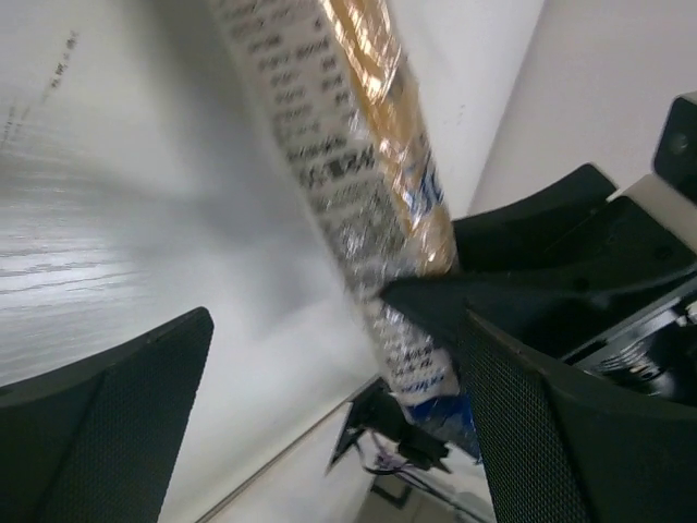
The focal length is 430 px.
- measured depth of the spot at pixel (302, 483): 52 centimeters.
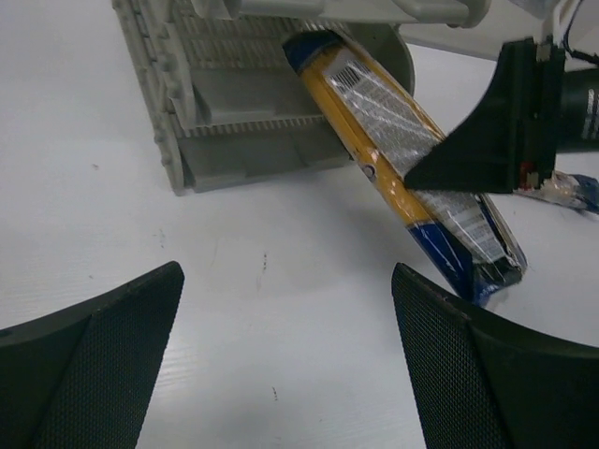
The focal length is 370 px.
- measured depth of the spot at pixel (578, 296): 56 centimeters.
